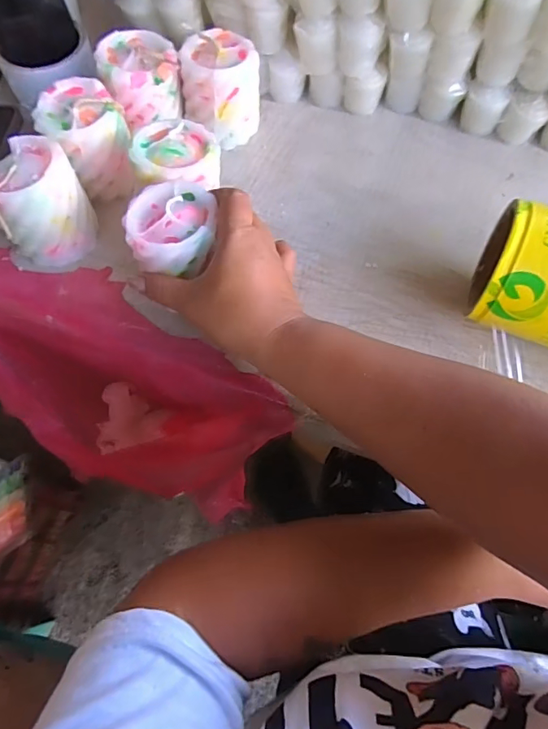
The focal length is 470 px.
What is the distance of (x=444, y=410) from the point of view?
0.238 metres

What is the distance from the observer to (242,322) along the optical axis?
0.289 metres

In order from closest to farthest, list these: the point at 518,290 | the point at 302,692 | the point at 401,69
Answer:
the point at 302,692
the point at 518,290
the point at 401,69

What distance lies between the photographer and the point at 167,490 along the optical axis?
0.448 m

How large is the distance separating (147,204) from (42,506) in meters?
0.800

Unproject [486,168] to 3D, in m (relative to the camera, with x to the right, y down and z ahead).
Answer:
(0.199, -0.184, 0.443)

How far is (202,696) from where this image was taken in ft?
0.742

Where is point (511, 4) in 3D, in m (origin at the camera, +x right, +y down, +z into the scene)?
(0.175, -0.265, 0.349)

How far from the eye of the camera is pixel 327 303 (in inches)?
14.91

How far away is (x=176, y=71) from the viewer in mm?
409

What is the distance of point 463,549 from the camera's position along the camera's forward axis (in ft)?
0.910

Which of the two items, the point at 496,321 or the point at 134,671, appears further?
the point at 496,321

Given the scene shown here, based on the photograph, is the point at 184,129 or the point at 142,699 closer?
the point at 142,699

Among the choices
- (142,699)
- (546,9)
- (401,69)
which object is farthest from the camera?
(401,69)

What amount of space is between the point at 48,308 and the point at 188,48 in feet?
0.831

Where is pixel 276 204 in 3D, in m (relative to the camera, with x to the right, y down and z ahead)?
(0.003, -0.143, 0.425)

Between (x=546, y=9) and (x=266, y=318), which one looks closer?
(x=266, y=318)

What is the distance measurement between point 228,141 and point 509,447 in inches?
14.87

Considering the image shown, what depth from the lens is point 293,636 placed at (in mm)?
266

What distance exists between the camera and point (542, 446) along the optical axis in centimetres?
21.1

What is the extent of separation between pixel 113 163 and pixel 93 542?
0.857m

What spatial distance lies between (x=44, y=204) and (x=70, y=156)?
0.182ft

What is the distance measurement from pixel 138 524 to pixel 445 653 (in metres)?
0.812
